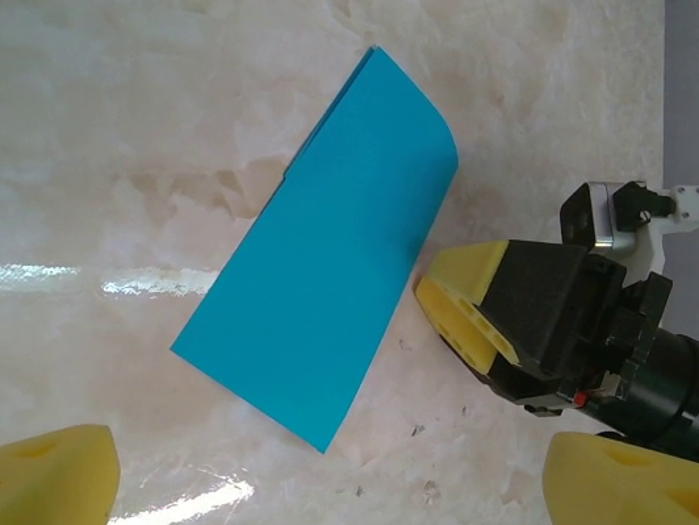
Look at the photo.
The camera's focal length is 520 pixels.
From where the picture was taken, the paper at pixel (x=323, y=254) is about 26 cm away.
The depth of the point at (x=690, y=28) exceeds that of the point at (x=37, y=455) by 60 cm.
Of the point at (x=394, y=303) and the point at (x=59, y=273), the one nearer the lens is the point at (x=59, y=273).
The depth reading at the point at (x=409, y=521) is 30 cm.
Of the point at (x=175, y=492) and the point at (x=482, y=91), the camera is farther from the point at (x=482, y=91).
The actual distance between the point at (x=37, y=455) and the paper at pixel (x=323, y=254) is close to 19 cm.
